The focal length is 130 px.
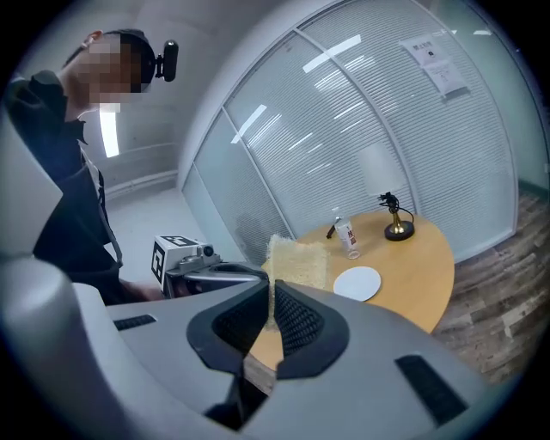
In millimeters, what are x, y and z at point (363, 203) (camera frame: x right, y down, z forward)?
(664, -104, 856)

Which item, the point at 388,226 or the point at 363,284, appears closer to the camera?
the point at 363,284

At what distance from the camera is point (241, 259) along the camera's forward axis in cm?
224.2

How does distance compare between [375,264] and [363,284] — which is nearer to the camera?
[363,284]

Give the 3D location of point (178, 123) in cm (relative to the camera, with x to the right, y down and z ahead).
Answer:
(-189.1, -184.0, 186.6)

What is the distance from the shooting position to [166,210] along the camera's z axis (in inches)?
100.76

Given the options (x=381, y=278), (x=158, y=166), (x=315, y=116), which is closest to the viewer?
(x=381, y=278)

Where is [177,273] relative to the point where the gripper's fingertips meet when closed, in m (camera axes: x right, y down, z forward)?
(-0.126, 0.024, 0.038)

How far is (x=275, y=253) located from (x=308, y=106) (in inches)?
45.44

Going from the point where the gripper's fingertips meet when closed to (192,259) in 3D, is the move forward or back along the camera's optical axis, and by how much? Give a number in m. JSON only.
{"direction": "forward", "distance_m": 0.066}

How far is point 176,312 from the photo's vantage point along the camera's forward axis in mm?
44

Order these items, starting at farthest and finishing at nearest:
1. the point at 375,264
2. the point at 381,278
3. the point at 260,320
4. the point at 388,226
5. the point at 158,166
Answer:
the point at 158,166
the point at 388,226
the point at 375,264
the point at 381,278
the point at 260,320

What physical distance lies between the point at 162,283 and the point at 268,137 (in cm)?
128.3

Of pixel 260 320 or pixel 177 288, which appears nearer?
pixel 260 320

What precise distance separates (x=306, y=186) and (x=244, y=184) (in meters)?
0.781

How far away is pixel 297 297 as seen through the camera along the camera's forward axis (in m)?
0.076

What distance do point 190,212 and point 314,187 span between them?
10.028 ft

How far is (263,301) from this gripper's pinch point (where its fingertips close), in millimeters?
20

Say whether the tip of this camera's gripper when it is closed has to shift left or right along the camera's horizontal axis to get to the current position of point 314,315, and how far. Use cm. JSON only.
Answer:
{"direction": "right", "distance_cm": 2.8}

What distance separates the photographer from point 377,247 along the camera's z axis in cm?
45.7

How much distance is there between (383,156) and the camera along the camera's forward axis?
13.42 inches

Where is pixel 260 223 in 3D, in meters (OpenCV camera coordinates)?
(-0.174, 0.073, 1.601)

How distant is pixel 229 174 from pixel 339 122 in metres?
1.373

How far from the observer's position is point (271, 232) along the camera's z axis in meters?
1.557

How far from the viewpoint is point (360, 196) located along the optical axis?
857 millimetres

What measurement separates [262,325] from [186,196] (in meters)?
3.472

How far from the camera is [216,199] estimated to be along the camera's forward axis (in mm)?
2000
